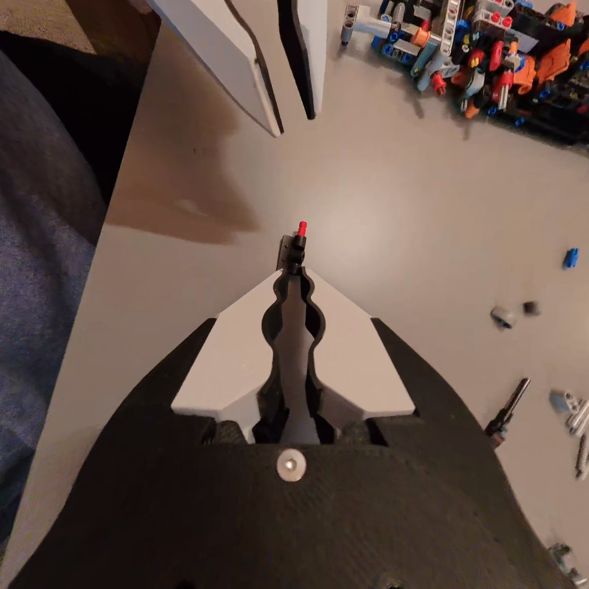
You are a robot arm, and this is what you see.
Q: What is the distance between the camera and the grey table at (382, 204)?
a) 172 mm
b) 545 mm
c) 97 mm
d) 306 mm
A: a
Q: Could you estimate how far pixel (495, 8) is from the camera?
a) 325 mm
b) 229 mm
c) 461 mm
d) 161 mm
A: d
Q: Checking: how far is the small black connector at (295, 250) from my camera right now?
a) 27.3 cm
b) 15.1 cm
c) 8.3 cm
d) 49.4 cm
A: b
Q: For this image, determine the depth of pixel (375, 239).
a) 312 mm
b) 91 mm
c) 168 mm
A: c
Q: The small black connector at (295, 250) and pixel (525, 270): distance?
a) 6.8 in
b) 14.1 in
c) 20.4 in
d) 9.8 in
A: a
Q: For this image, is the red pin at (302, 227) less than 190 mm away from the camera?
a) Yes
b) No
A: a
